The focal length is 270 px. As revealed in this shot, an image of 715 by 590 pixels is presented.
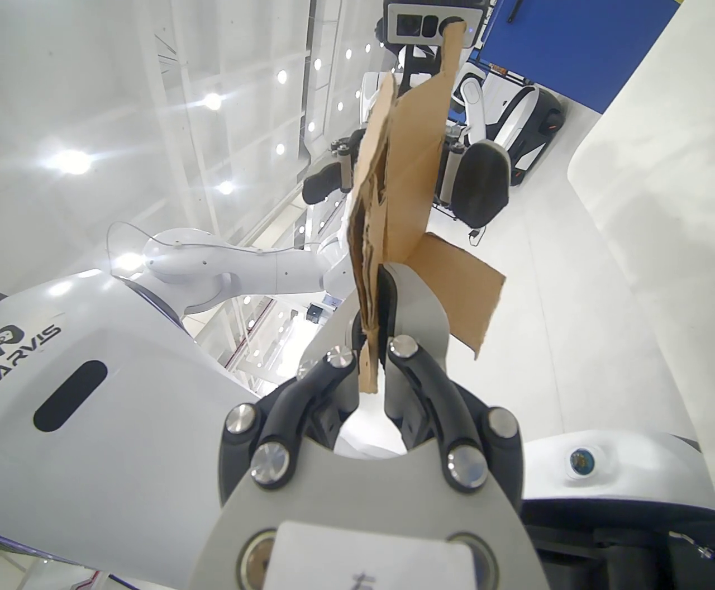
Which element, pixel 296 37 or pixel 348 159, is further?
pixel 296 37

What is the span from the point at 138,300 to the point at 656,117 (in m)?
0.647

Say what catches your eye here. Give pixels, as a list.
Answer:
- carton (408, 184)

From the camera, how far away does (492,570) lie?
43 millimetres

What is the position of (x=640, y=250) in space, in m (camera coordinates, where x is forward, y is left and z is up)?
(0.259, -0.269, 0.032)

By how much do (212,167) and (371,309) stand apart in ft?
18.574

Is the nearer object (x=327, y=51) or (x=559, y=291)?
(x=559, y=291)

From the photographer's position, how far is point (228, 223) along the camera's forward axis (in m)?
5.490

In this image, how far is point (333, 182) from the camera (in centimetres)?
21.2

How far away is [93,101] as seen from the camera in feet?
9.407

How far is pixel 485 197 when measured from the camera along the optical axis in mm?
191

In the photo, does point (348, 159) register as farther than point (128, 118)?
No

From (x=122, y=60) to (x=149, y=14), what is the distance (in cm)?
65.8

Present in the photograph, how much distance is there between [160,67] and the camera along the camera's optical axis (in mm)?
3284

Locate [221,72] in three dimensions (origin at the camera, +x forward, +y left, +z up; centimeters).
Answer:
(395.1, 224.8, 323.7)

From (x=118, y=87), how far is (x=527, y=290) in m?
4.948

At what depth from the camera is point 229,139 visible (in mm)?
4629

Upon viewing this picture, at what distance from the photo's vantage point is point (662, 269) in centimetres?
23.1
